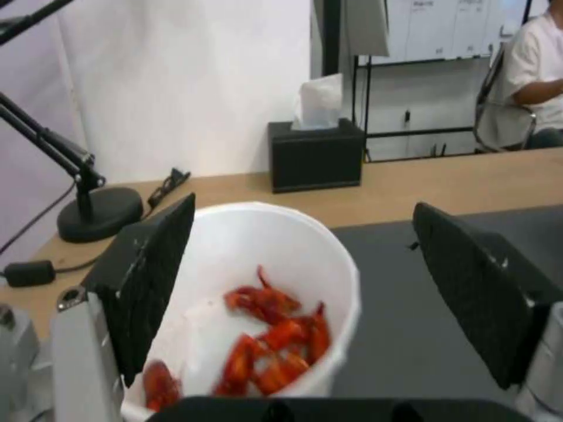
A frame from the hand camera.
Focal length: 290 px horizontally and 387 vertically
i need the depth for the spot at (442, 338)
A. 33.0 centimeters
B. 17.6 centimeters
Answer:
A. 33.0 centimeters
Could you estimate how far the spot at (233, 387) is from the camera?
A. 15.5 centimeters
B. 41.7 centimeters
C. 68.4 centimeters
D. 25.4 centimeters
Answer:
D. 25.4 centimeters
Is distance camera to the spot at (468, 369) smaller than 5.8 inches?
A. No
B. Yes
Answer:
A. No
